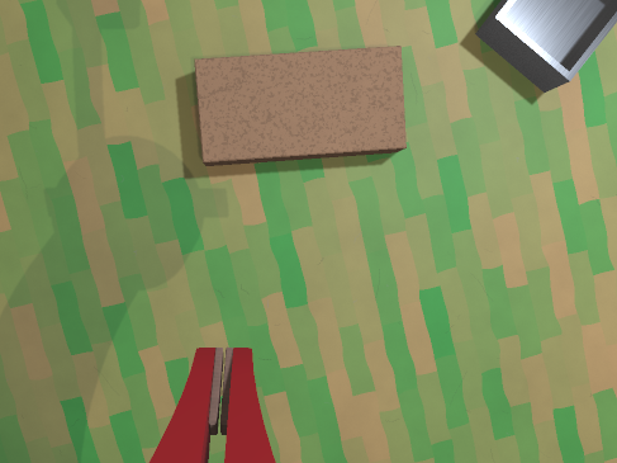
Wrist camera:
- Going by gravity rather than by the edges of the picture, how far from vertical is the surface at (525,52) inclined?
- 1°
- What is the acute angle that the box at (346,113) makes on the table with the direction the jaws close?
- 5°
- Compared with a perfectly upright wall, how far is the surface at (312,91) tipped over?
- 90°
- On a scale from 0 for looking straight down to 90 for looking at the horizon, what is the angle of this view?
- 6°
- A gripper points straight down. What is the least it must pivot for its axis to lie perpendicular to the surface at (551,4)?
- 0°
